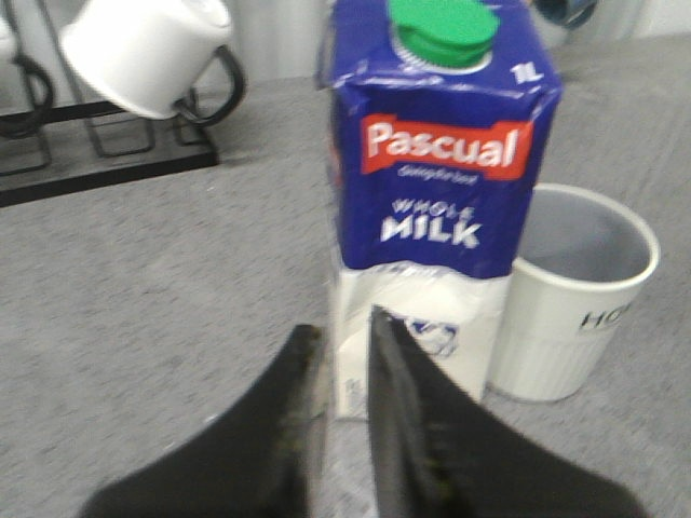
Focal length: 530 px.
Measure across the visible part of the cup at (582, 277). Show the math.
Physical span ≈ 11.5 cm
Edges: (549, 401), (604, 197)
Span in the image = √((604 − 549)² + (401 − 197)²) = 211 px
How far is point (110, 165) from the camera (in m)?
0.44
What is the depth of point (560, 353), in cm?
26.3
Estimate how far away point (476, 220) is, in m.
0.19
